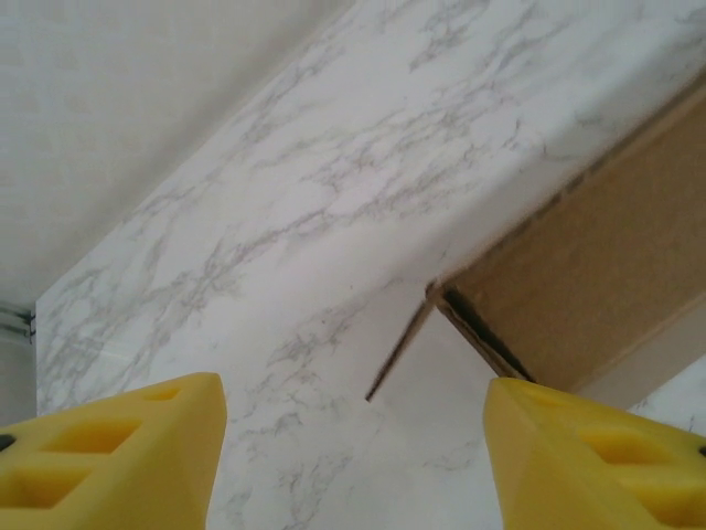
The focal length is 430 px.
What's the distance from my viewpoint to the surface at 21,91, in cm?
It's about 45.4 centimeters away.
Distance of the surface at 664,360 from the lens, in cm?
23.0 centimeters or so.
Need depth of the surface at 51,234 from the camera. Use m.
The camera is 0.572 meters from the surface at 51,234.
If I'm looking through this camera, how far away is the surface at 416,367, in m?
Somewhere near 0.297 meters.
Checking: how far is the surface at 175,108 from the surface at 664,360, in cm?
Looks like 55.7 centimeters.
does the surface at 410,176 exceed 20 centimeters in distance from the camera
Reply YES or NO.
YES
